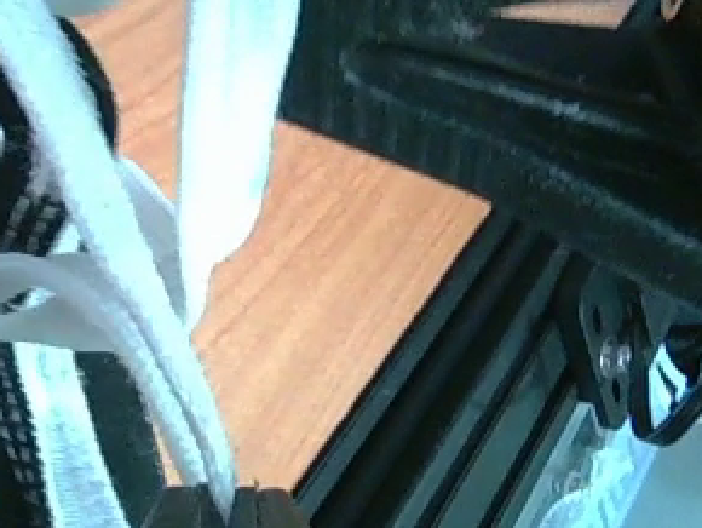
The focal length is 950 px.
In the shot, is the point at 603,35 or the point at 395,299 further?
the point at 395,299

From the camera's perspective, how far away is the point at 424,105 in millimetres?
101

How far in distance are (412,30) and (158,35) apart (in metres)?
0.111

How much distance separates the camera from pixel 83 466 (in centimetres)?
12.6

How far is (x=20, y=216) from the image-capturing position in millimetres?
108

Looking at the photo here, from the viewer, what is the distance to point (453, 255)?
0.293m

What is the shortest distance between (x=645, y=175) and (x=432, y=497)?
199 mm

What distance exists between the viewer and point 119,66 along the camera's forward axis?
182 mm

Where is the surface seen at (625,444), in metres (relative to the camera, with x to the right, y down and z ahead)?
(0.107, 0.071, 0.397)

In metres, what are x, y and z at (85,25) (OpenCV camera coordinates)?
(-0.051, -0.046, 0.174)

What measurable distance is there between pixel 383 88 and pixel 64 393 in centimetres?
6.1

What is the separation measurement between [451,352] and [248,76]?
0.215 metres

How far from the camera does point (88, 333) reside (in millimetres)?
104

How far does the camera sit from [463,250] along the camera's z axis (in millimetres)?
299

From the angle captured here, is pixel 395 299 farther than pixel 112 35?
Yes

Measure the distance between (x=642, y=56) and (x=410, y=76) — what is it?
3.8 centimetres

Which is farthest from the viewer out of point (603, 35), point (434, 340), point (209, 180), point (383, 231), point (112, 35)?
point (434, 340)

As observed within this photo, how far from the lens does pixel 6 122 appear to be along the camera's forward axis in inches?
4.08

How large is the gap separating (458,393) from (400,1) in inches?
8.78

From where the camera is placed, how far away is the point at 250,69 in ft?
0.300

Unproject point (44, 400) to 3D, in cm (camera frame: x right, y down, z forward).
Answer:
(-4.1, 1.8, 12.4)

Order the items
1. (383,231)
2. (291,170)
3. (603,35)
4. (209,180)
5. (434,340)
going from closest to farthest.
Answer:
(209,180), (603,35), (291,170), (383,231), (434,340)

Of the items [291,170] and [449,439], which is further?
[449,439]
